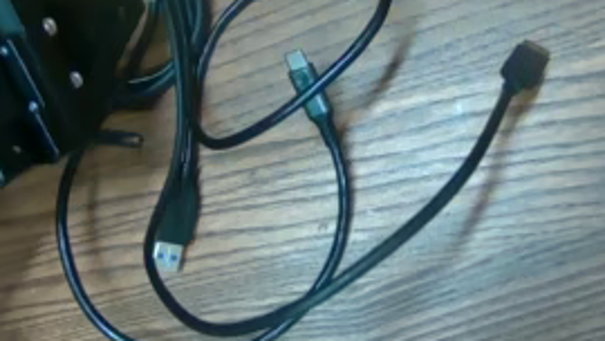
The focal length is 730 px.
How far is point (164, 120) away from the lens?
1.108ft

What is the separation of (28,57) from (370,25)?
5.43 inches

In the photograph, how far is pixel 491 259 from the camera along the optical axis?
0.299m

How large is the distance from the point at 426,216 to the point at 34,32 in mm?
168

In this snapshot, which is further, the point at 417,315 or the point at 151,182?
the point at 151,182

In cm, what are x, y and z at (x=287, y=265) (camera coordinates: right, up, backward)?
(-0.6, -4.0, -31.8)

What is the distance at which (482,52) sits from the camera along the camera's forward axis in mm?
308

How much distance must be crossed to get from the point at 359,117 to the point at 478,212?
64mm

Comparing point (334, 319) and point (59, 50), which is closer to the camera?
point (59, 50)

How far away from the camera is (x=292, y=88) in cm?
32.5

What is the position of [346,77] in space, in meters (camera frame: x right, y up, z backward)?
(0.019, 0.042, -0.320)

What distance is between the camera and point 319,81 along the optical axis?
30.6 cm

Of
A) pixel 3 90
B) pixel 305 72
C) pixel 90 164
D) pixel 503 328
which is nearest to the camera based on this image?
pixel 3 90

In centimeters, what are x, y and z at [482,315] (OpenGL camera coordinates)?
(7.2, -5.7, -29.8)

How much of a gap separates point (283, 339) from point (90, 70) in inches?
5.39

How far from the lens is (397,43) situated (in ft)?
1.038

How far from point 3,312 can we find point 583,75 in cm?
28.1

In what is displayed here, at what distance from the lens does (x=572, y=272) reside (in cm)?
29.2

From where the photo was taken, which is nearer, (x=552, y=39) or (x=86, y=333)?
(x=552, y=39)

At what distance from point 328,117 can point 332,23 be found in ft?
0.146

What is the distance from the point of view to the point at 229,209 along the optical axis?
1.070 feet

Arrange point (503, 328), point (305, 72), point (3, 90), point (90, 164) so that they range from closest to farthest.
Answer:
point (3, 90) < point (503, 328) < point (305, 72) < point (90, 164)

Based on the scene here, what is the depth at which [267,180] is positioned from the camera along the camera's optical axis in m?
0.323
